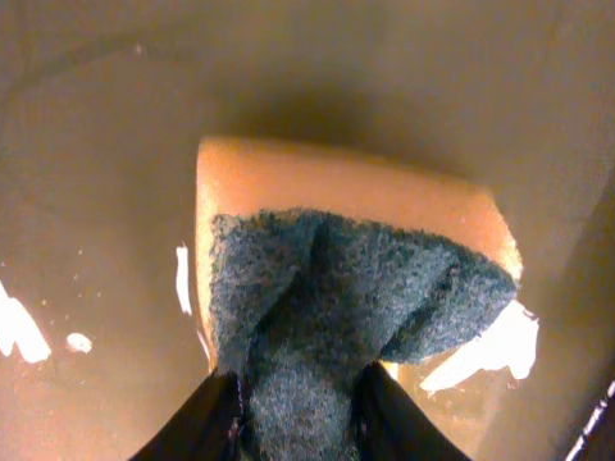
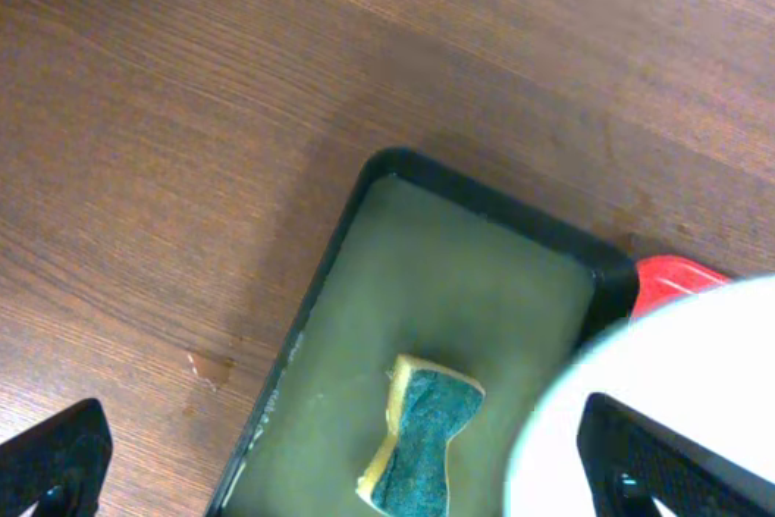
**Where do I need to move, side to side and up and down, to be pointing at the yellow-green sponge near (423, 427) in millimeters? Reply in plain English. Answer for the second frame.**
46 millimetres right and 149 millimetres down, roughly.

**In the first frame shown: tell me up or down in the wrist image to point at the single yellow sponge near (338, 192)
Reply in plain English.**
Up in the wrist-cam view.

